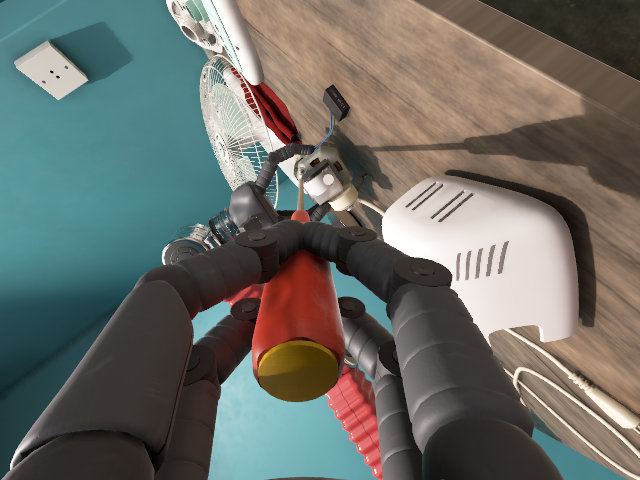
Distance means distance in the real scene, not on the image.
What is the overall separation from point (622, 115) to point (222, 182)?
46.22 inches

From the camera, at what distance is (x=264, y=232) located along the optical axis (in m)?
0.11

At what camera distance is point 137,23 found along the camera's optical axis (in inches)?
24.34

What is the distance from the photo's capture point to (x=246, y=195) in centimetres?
39.3

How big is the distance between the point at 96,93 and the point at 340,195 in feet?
2.37

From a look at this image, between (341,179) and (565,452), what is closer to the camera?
(341,179)

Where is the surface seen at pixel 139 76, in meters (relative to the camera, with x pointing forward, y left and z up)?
(0.694, 0.467, 0.423)

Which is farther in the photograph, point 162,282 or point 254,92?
point 254,92

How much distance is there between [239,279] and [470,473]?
73 millimetres

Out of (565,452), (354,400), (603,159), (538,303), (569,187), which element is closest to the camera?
(603,159)

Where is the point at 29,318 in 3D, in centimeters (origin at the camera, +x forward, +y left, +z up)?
(104.6, 113.3, -30.6)

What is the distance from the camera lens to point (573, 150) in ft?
0.51

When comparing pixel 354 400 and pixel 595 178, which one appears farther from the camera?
pixel 354 400

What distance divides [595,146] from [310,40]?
29.2cm

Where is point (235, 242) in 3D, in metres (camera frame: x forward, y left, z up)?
(0.098, 0.031, -0.001)

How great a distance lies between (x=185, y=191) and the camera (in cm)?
105.8

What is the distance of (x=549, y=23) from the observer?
0.73 meters

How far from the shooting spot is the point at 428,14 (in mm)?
173

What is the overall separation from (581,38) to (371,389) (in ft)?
3.31

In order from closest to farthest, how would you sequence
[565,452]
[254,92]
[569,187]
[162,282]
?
[162,282] → [569,187] → [254,92] → [565,452]

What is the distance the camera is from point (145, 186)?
93.5cm

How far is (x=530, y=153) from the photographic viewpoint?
177 millimetres

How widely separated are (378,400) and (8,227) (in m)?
1.14
